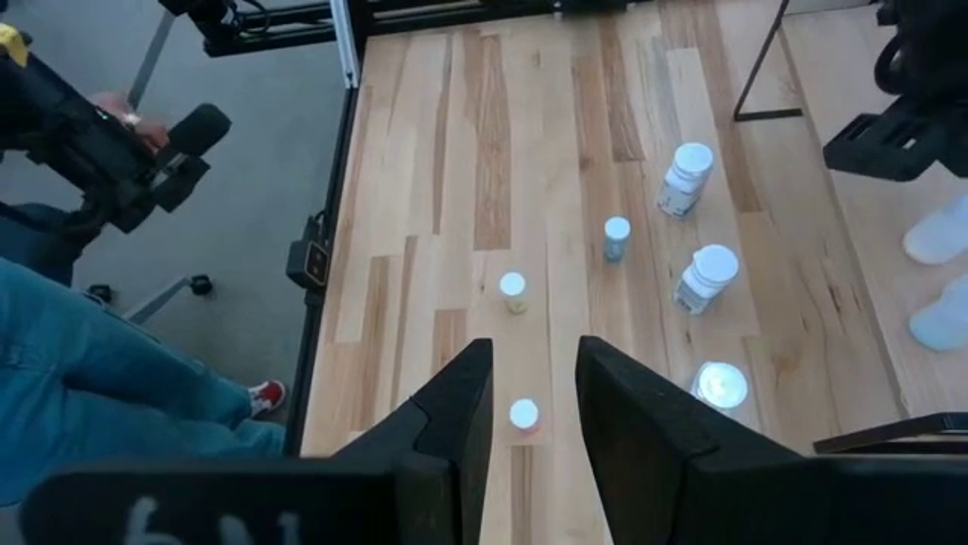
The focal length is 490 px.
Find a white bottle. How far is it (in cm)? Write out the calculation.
Position in the image: (690, 168)
Endpoints: (671, 213), (701, 144)
Size in the image = √((701 - 671)² + (213 - 144)²) = 75 px
Real size ≈ 8.6 cm
Depth = focal length × real size / size in the image = 490 × 8.6 / 75 = 56.2 cm
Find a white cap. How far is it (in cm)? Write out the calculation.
Position in the image: (723, 388)
Endpoints: (698, 378), (747, 393)
Size in the image = √((747 - 698)² + (393 - 378)²) = 51 px
Real size ≈ 4.1 cm
Depth = focal length × real size / size in the image = 490 × 4.1 / 51 = 39.4 cm
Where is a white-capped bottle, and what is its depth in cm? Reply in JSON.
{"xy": [935, 239], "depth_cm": 35.5}
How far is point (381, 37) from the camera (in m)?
0.803
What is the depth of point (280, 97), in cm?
207.3
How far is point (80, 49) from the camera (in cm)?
248.5
